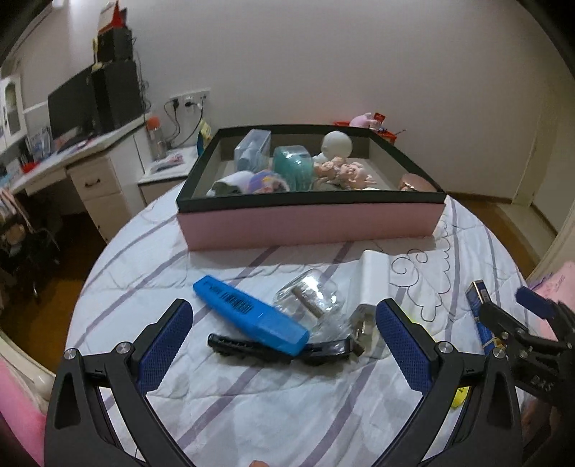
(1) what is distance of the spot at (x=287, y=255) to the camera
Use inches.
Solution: Maybe 8.1 in.
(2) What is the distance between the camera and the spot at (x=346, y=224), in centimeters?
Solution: That's 20.2 cm.
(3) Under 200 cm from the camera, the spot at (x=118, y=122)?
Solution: Yes.
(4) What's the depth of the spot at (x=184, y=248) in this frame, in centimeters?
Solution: The depth is 21.0 cm.
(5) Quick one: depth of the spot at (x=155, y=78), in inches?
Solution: The camera is 34.3 in from the spot at (x=155, y=78).
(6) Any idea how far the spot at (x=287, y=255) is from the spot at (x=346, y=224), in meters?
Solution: I get 0.062 m.
